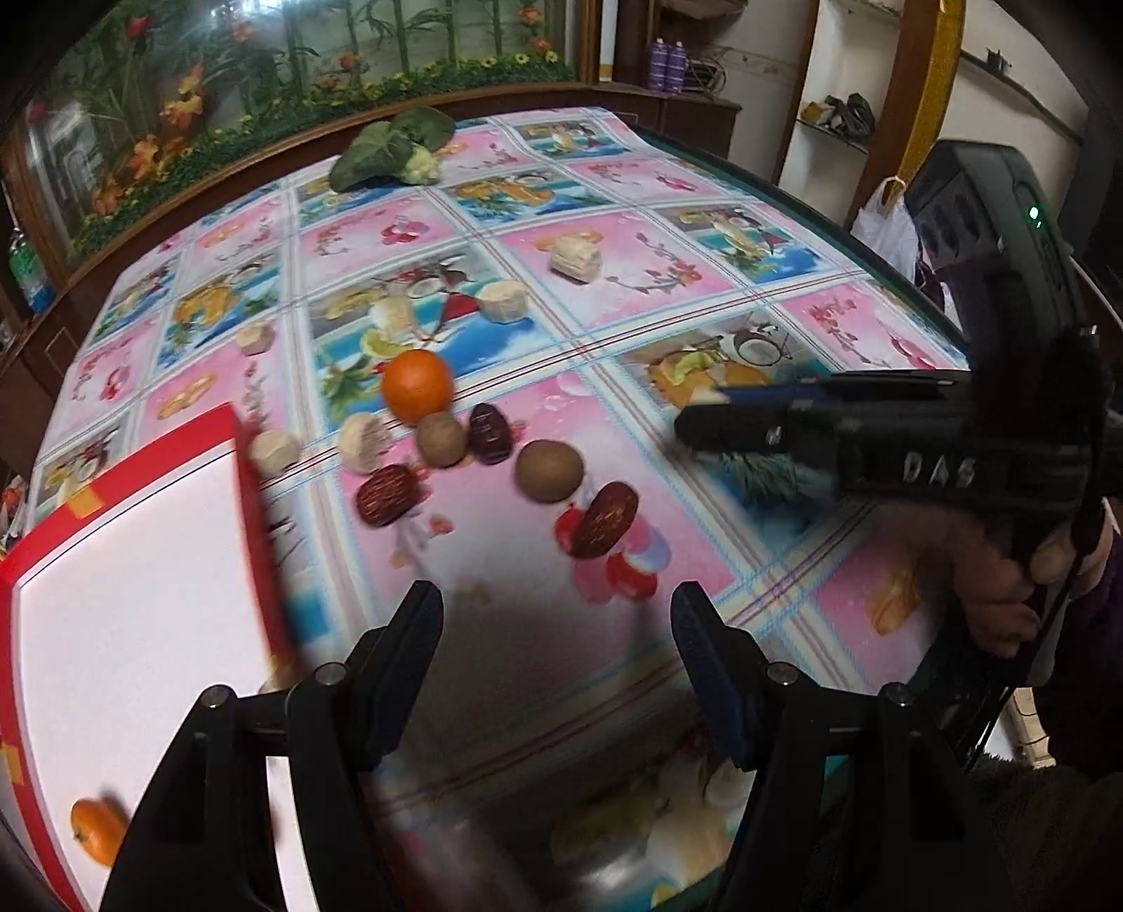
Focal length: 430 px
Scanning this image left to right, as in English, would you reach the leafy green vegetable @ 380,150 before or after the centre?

before

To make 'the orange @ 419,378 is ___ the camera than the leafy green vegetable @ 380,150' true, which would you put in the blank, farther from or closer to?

closer to

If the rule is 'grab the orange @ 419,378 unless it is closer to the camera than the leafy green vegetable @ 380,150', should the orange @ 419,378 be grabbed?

no

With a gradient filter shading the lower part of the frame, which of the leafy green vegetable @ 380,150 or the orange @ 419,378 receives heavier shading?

the orange

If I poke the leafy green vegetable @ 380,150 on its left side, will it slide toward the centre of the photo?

yes

